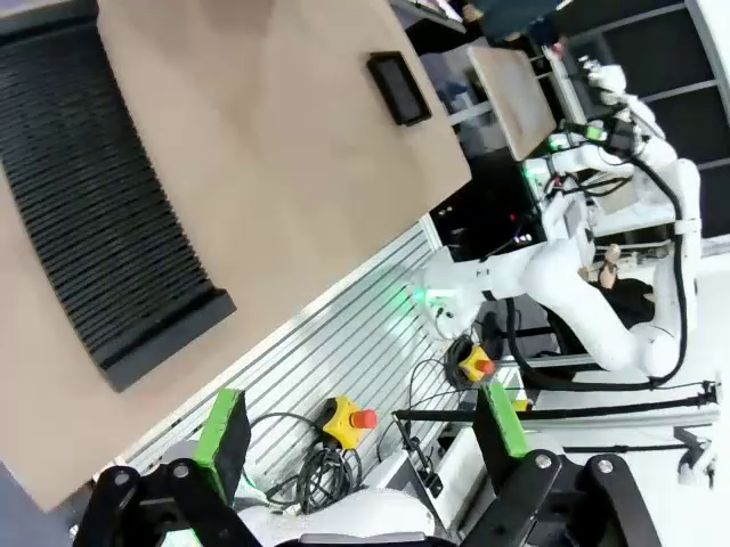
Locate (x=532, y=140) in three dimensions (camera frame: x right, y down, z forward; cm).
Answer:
(92.0, -76.3, 206.1)

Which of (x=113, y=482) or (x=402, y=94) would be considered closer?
(x=113, y=482)

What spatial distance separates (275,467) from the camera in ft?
2.285

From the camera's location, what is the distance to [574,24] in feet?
11.262

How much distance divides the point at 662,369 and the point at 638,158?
0.485 m

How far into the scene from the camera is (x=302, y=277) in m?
0.633

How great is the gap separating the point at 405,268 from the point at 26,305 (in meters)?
0.873

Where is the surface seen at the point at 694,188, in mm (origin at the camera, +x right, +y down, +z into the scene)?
(775, -214, 736)

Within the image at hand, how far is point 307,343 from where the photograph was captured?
80.6 centimetres

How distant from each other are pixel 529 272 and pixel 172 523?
0.915m

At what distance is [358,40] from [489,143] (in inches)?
89.13

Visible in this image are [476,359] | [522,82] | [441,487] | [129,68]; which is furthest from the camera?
[522,82]

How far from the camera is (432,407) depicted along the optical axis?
1071 millimetres

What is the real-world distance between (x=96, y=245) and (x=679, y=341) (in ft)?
3.657

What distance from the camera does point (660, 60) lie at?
10.210ft

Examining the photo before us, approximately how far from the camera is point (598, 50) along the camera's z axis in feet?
11.413

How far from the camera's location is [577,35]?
349.8 centimetres

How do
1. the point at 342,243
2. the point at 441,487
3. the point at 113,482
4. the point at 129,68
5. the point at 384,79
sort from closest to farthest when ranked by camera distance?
the point at 113,482
the point at 129,68
the point at 342,243
the point at 384,79
the point at 441,487

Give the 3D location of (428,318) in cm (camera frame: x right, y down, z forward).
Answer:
(16.7, 10.2, 107.1)

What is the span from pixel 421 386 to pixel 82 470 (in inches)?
32.98

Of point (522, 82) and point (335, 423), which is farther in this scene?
point (522, 82)

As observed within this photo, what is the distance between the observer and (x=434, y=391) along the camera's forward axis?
1077 millimetres

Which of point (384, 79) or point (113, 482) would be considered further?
point (384, 79)
